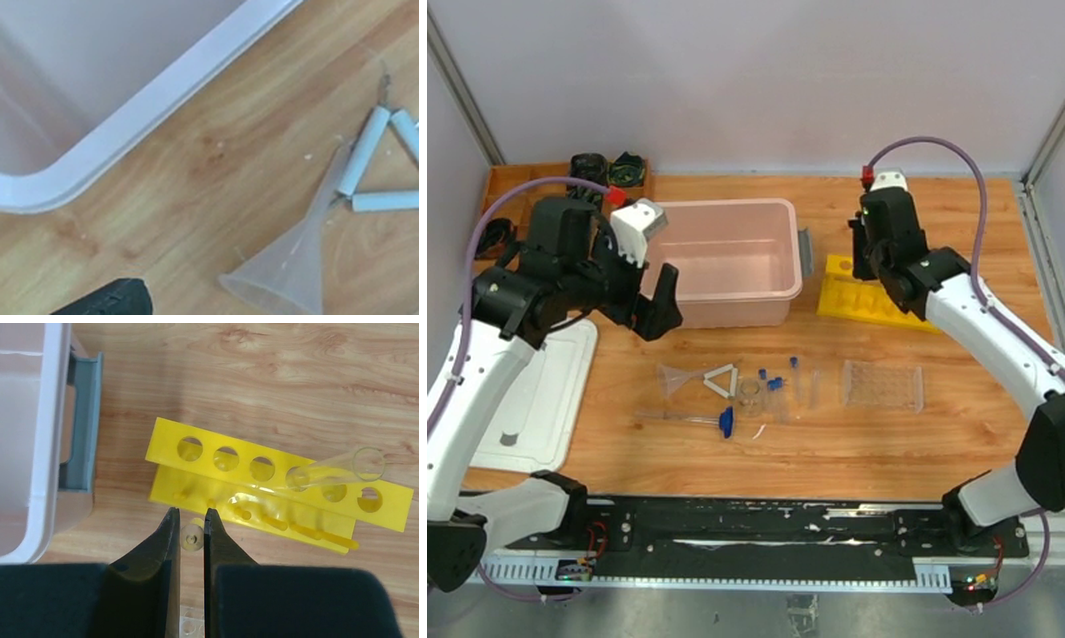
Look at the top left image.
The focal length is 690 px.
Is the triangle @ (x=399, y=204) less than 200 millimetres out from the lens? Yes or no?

no

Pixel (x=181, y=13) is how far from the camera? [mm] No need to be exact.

406

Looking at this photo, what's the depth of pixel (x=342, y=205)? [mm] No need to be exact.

396

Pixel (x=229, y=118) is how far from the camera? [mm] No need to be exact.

403

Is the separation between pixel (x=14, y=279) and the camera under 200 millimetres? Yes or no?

no

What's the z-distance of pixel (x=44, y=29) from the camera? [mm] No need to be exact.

411

